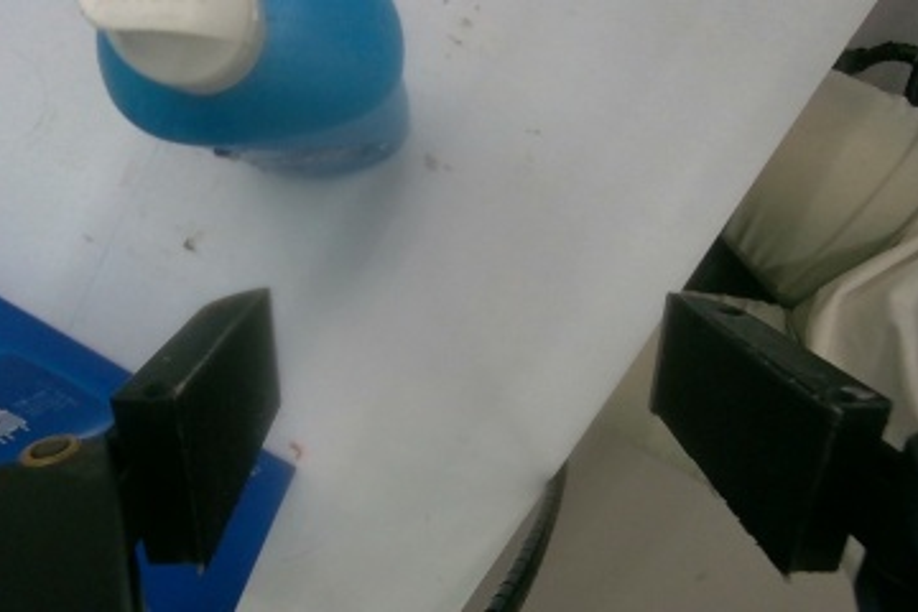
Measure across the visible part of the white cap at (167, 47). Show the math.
True size ≈ 3.0 cm
Endpoints: (116, 47), (261, 47)
Size in pixels = 261 − 116 = 145 px
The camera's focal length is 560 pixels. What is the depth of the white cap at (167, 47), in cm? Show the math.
Depth = focal length × true size / size in pixels = 560 × 3.0 / 145 = 11.6 cm
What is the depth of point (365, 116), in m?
0.17
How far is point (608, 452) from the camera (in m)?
1.00
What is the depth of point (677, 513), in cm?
103.1
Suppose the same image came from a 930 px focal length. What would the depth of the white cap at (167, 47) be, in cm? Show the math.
Depth = focal length × true size / size in pixels = 930 × 3.0 / 145 = 19.2 cm
